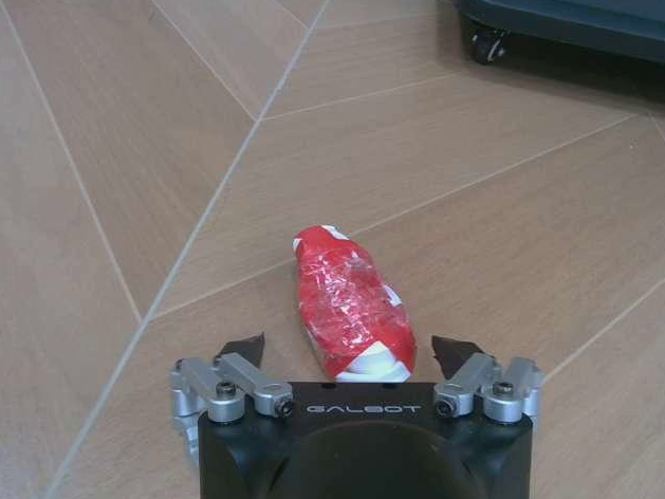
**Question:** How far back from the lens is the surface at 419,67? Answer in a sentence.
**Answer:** It's 425 millimeters away.

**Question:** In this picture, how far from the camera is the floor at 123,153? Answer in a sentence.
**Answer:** The depth is 290 millimeters.

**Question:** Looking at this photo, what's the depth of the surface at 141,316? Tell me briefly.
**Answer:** About 221 millimeters from the camera.

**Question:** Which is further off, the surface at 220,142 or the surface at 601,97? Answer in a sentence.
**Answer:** It would be the surface at 601,97.

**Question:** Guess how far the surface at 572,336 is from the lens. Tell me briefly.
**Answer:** Depth: 252 millimeters.

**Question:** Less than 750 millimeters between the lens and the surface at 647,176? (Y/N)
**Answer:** Y

